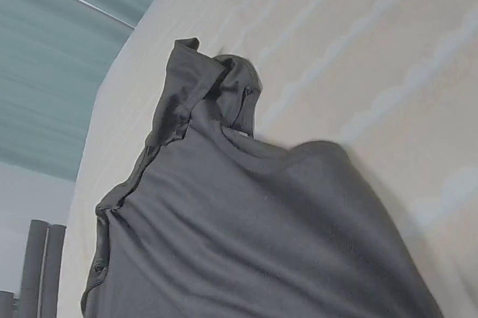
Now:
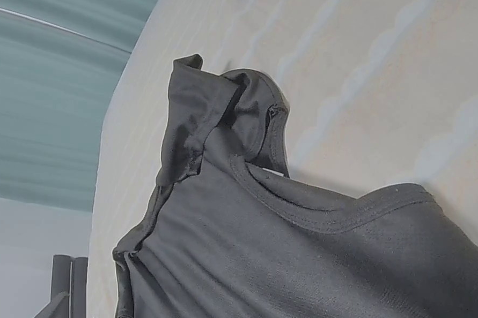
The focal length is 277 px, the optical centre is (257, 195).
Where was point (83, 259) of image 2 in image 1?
[61, 226]
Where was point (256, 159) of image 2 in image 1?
[231, 126]
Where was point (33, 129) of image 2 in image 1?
[26, 91]
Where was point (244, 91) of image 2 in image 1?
[229, 72]
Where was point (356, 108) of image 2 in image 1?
[309, 91]
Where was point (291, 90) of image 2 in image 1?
[265, 75]
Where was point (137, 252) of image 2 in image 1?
[118, 208]
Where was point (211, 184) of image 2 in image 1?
[193, 147]
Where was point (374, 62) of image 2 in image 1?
[327, 58]
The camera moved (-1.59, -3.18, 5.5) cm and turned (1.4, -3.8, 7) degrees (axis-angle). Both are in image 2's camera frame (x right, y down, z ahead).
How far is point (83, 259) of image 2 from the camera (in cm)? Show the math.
In image 1: (61, 226)
Lens distortion: too large to triangulate
Depth by eye ≈ 216.5 cm
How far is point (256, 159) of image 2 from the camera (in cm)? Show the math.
In image 1: (231, 126)
Lens distortion: small
With the camera's turn undone = (231, 126) rotated by (-1.4, 3.8, -7) degrees = (242, 136)
Parallax in y = 136 − 159 = -23 px
Pixels from centre = 136 − 195 = -59 px
Depth = (focal length × move down − pixels from centre × move ahead) / parallax = (277 × (-3.18) − (-59) × 5.5) / (-23) = (-880.86 − (-324.5)) / (-23) = -556.36 / (-23) = 24.2 cm
